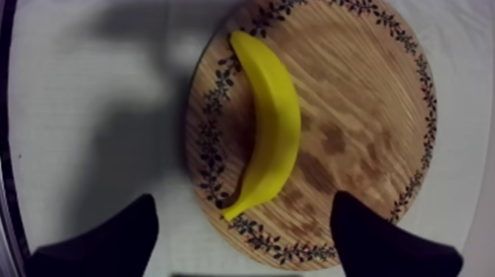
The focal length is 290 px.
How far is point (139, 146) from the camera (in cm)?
21.7
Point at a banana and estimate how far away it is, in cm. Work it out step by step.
Pixel: (272, 161)
Endpoints: (260, 203), (267, 47)
Span in the image = sqrt((267 - 260)^2 + (203 - 47)^2) = 156 px
True span ≈ 12.3 cm
Depth = focal length * true span / span in the image = 290 * 12.3 / 156 = 22.9 cm
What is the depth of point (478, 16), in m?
0.340
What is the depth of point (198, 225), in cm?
24.4
